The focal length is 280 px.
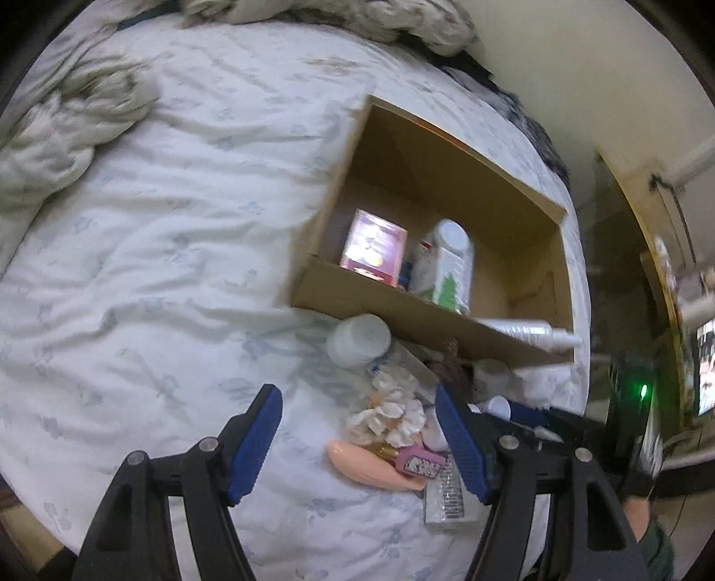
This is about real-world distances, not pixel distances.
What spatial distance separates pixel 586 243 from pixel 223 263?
1.399 m

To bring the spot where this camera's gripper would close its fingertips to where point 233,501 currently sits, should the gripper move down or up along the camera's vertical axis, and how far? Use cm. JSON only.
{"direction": "down", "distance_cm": 1.8}

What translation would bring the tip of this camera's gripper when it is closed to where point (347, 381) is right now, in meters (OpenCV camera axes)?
(-0.010, 0.021, 0.094)

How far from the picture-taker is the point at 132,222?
0.609 feet

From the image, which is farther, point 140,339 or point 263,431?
point 140,339

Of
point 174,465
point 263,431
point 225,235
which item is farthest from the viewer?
point 225,235

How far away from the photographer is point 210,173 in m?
0.231

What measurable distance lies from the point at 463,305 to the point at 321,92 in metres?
0.393

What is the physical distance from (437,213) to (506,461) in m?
0.315

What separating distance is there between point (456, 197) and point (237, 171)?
0.247m

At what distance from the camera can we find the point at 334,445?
188 mm

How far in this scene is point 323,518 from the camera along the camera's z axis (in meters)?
0.174

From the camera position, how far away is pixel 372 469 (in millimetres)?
190

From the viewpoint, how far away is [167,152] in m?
0.217

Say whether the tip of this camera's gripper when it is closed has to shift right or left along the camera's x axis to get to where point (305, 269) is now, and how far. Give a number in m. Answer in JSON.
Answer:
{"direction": "left", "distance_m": 0.031}

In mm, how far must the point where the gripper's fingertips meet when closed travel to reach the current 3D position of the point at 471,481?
72

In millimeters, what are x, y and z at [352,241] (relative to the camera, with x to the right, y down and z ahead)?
(-5, -59, 218)

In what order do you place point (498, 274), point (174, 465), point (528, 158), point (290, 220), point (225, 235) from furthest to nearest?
point (528, 158) > point (498, 274) > point (290, 220) > point (225, 235) > point (174, 465)

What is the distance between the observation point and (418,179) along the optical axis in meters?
0.279

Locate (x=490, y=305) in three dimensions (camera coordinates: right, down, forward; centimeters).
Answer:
(16.4, -1.1, 31.8)

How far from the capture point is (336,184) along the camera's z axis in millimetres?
161

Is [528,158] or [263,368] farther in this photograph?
[528,158]

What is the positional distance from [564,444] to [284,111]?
1.550 feet

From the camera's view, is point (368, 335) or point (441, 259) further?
point (441, 259)

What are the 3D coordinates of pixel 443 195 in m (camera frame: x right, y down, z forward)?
(0.099, -0.139, 0.292)

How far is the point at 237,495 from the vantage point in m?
0.061

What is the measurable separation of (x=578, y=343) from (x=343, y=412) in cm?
24.4
